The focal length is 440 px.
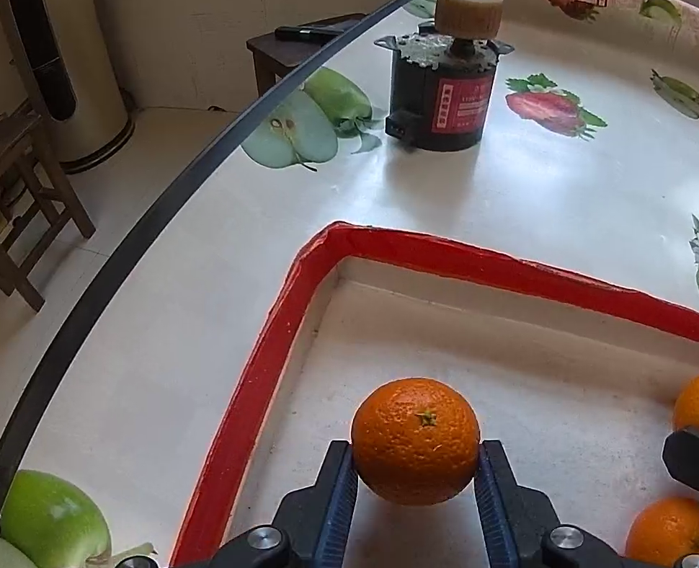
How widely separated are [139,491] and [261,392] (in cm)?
6.1

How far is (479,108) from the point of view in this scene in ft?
0.742

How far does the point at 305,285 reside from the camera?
6.16 inches

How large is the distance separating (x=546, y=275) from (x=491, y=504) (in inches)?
3.63

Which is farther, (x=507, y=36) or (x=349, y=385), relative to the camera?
(x=507, y=36)

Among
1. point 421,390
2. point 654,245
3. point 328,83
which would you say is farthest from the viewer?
point 328,83

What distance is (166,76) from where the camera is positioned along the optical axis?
162.4 centimetres

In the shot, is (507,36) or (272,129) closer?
(272,129)

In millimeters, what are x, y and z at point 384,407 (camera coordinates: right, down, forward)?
(8, 31, 108)

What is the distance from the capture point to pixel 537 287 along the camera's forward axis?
0.155 meters

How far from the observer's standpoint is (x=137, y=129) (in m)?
1.704

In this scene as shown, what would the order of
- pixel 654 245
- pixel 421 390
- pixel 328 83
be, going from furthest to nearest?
pixel 328 83, pixel 654 245, pixel 421 390

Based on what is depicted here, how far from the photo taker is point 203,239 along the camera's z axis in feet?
0.602

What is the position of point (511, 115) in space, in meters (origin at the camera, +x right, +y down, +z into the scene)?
(0.104, -0.116, 0.270)

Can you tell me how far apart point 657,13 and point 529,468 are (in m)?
0.439

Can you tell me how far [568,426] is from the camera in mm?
140

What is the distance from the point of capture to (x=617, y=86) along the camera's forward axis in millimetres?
313

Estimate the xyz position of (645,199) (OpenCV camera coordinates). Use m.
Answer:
(0.174, -0.057, 0.221)

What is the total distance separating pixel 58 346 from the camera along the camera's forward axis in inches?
6.07

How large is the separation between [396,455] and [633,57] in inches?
19.19

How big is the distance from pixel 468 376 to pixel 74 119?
183.2cm

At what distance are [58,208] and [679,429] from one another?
1.737 meters

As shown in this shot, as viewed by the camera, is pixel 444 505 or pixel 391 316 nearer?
pixel 444 505
